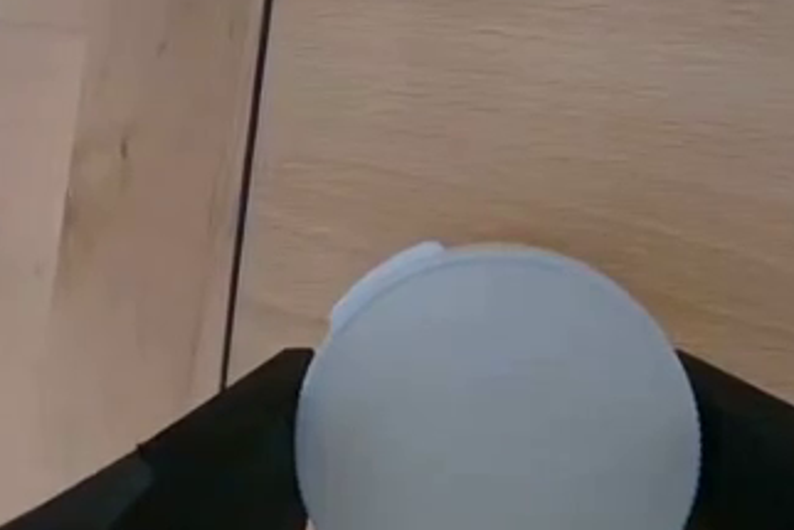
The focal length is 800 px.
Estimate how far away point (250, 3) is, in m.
0.210
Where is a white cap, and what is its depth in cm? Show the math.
Position in the image: (501, 442)
Edge pixels: (297, 436), (698, 448)
Span in the image = √((698 − 297)² + (448 − 436)²) = 401 px
Actual span ≈ 4.3 cm
Distance from the camera = focal length × actual span ÷ span in the image = 800 × 4.3 ÷ 401 = 8.6 cm
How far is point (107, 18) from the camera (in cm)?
22.0
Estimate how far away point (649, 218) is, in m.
0.146
